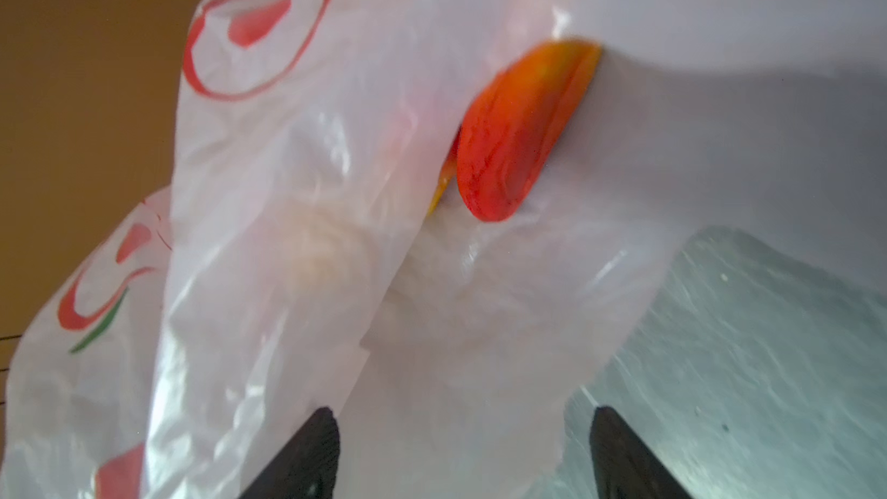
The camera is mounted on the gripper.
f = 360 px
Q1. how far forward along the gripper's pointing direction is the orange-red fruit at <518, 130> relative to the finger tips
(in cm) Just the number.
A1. 10.1

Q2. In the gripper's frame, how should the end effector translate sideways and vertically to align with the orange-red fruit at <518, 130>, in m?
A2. 0.024 right, then 0.047 up

